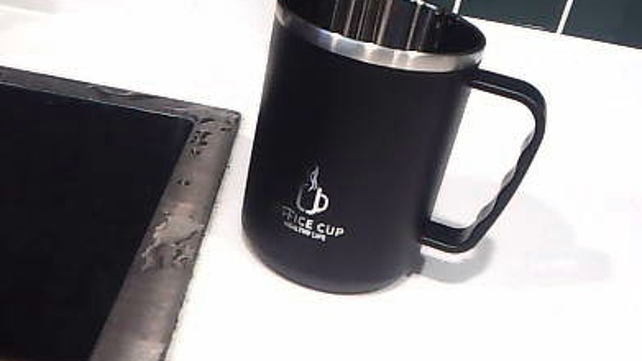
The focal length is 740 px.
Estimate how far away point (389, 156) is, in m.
0.28
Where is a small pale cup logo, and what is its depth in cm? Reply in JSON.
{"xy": [312, 201], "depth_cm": 29.2}
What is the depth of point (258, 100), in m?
0.48
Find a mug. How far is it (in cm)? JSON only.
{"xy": [375, 71], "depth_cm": 26.4}
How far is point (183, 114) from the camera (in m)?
0.43
